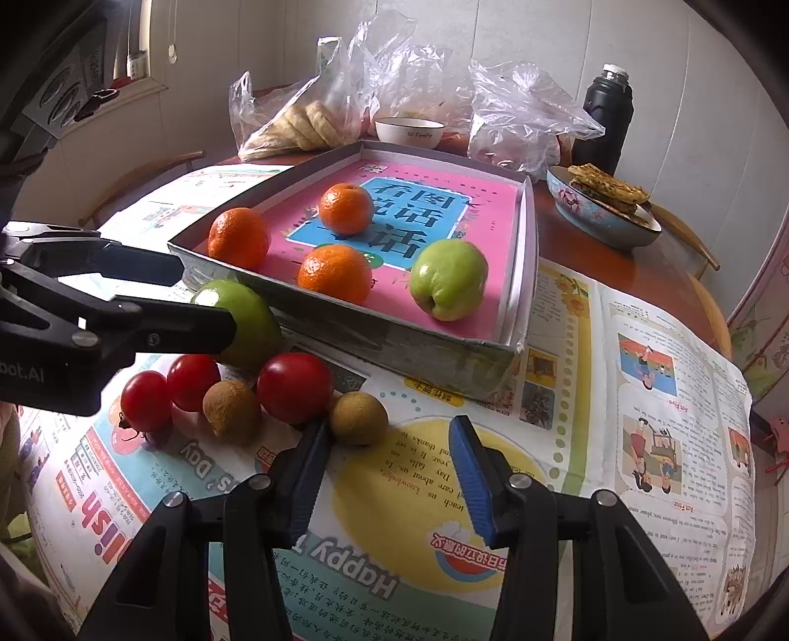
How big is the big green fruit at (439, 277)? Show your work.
Real size ≈ 3.6 cm
Endpoints: (411, 271), (484, 287)
Size in pixels = √((484 - 411)² + (287 - 271)²) = 75 px
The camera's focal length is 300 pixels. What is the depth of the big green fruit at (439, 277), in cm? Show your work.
Depth = focal length · real size / size in pixels = 300 · 3.6 / 75 = 14.4 cm
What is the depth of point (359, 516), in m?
0.105
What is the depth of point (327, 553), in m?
0.094
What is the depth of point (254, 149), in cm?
40.6
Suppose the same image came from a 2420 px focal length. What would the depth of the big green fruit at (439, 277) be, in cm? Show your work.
Depth = focal length · real size / size in pixels = 2420 · 3.6 / 75 = 116.2 cm
